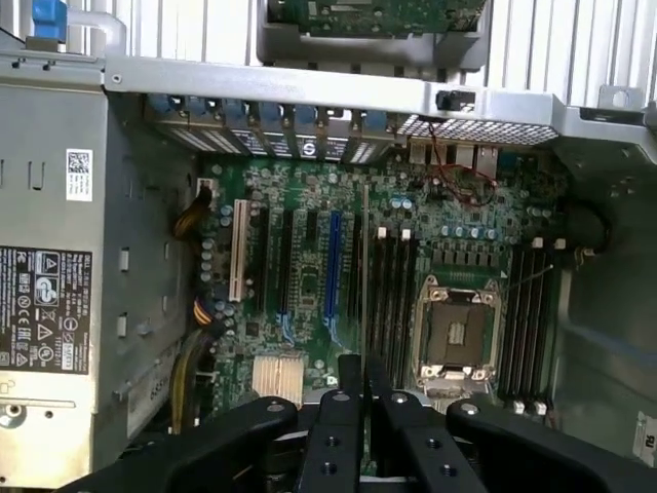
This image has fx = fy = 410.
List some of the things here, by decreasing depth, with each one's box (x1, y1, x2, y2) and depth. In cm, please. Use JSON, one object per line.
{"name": "black memory slot", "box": [498, 246, 525, 397], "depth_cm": 36.8}
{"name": "black memory slot", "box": [510, 251, 535, 396], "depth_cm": 36.5}
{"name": "black memory slot", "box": [389, 240, 411, 388], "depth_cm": 36.3}
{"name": "black memory slot", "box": [530, 253, 556, 397], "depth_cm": 36.3}
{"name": "black memory slot", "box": [384, 238, 409, 380], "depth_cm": 36.2}
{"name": "black memory slot", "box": [378, 237, 396, 371], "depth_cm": 36.1}
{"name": "black memory slot", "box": [519, 251, 547, 395], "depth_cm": 35.9}
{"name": "black memory slot", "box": [395, 237, 419, 388], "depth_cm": 35.9}
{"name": "black memory slot", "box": [372, 238, 390, 355], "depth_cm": 35.9}
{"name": "black memory slot", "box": [368, 239, 384, 354], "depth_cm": 35.8}
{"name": "beige heat sink", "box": [252, 355, 304, 407], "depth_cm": 35.7}
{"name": "black memory slot", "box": [347, 215, 362, 318], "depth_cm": 35.6}
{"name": "blue expansion slot", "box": [324, 212, 342, 324], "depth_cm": 35.2}
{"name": "black memory slot", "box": [278, 210, 294, 313], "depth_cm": 34.9}
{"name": "black memory slot", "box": [305, 211, 318, 243], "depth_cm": 34.8}
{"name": "green circuit board", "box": [200, 150, 569, 411], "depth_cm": 34.8}
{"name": "black memory slot", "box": [256, 208, 270, 312], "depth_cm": 34.8}

